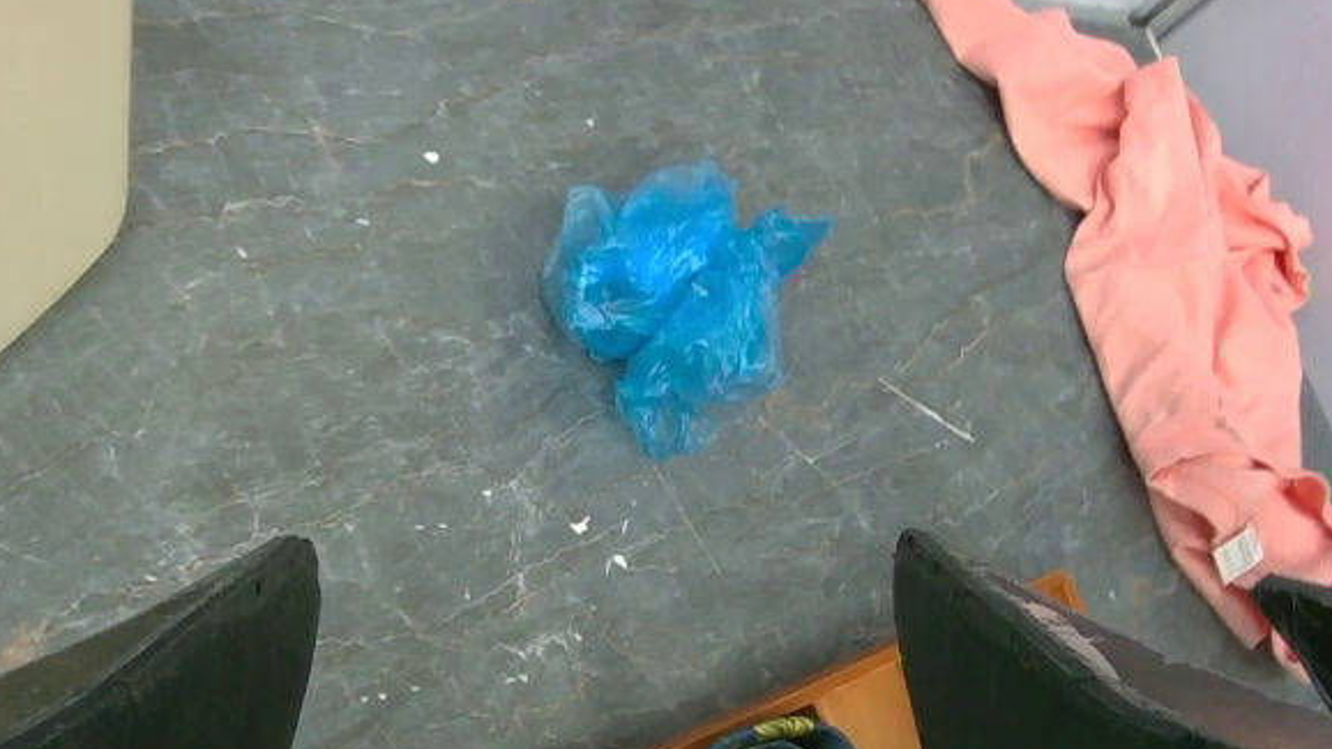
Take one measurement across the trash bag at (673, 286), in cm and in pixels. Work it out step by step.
Actual size ≈ 13.3 cm
Endpoints: (629, 424), (714, 163)
Apparent size = √((714 - 629)² + (424 - 163)²) = 274 px
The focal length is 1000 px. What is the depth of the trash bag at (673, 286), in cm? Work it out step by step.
Depth = focal length × actual size / apparent size = 1000 × 13.3 / 274 = 48.5 cm
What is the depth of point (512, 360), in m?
0.483
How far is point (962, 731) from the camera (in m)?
0.120
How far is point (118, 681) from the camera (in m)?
0.092
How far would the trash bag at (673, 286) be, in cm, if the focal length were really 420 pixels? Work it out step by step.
Depth = focal length × actual size / apparent size = 420 × 13.3 / 274 = 20.4 cm
